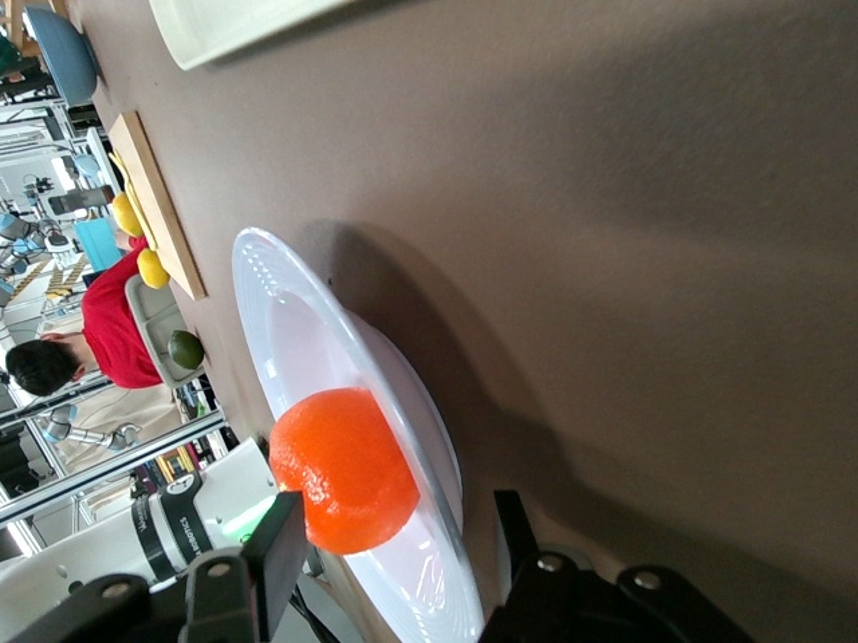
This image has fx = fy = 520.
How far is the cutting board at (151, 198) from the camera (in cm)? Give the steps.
Physical span ≈ 23.6 cm
Edges: (120, 116), (187, 293)
Span in the image = √((187 − 120)² + (293 − 116)²) = 189 px
Depth = focal length × physical span / span in the image = 520 × 23.6 / 189 = 64.9 cm
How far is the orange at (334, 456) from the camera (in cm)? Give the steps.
Physical span ≈ 6.4 cm
Edges: (305, 398), (378, 544)
Span in the image = √((378 − 305)² + (544 − 398)²) = 163 px
Depth = focal length × physical span / span in the image = 520 × 6.4 / 163 = 20.4 cm
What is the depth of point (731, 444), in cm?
10.3
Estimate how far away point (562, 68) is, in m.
0.103
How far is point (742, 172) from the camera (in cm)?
8.3
